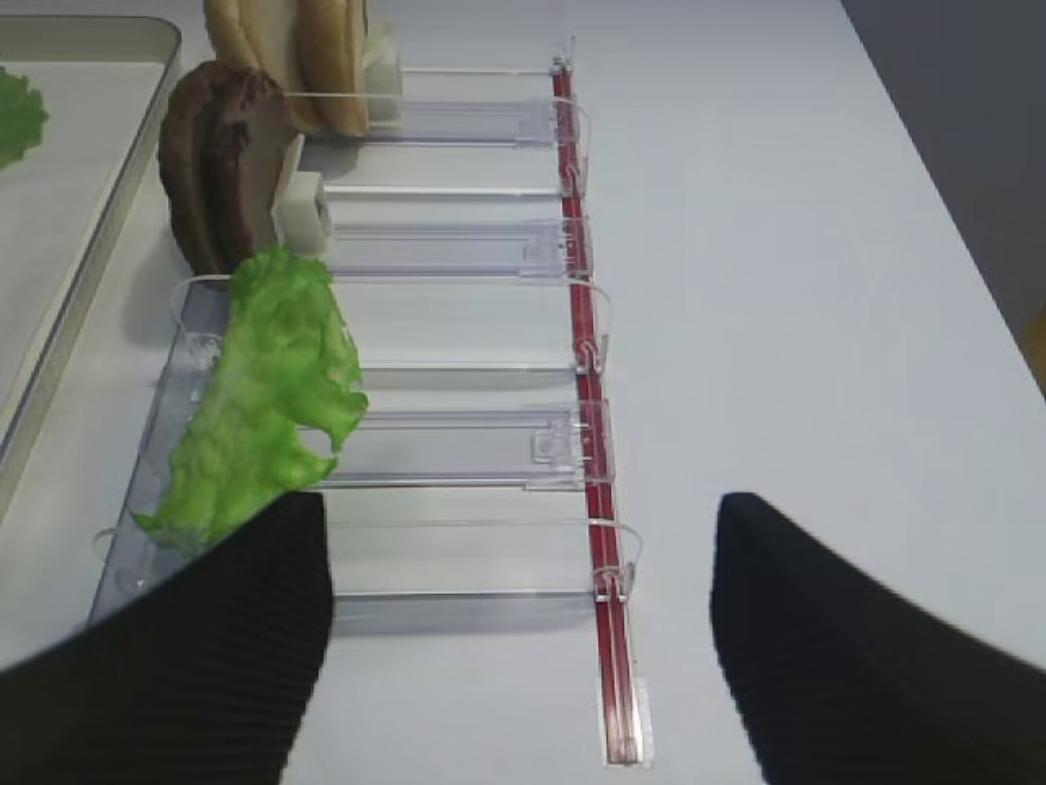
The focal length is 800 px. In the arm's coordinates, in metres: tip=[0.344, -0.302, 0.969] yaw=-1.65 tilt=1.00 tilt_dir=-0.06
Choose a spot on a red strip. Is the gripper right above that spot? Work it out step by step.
Red strip: at (597, 493)
Spot straight below the gripper: (531, 754)
Gap right in the picture ≈ 0.026 m
Gap up in the picture ≈ 0.094 m
Picture right, in the arm's axes = (cos(yaw), sin(yaw)) = (cos(-1.65), sin(-1.65)) = (-0.079, -0.997)
Picture up, in the arm's axes = (-sin(yaw), cos(yaw)) = (0.997, -0.079)
Move = gap right × picture right + gap up × picture up = 0.026 × (-0.079, -0.997) + 0.094 × (0.997, -0.079) = (0.092, -0.033) m
Target = tip + move = (0.344, -0.302) + (0.092, -0.033) = (0.436, -0.335) m
Distance to move = √(0.092² + (-0.033)²) = 0.098 m
Lined up (within 0.02 m)? 0.098 ≥ 0.02, so no
